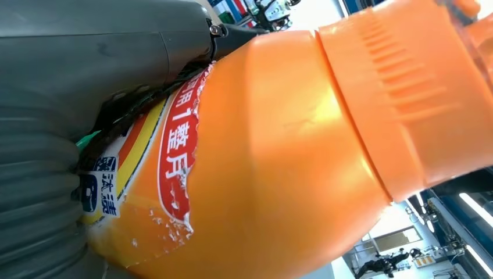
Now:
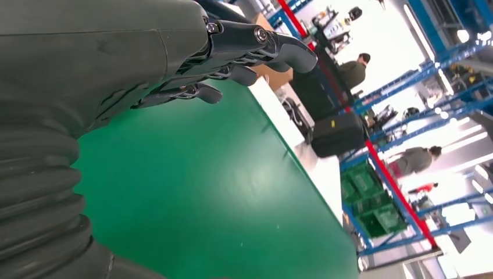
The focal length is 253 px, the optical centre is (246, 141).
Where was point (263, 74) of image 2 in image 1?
hidden
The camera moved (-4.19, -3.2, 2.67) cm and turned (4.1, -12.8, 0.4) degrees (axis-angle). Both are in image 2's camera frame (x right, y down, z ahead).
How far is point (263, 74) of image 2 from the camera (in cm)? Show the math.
Match in image 1: hidden, so can't triangulate
Depth by eye ≈ 84.4 cm
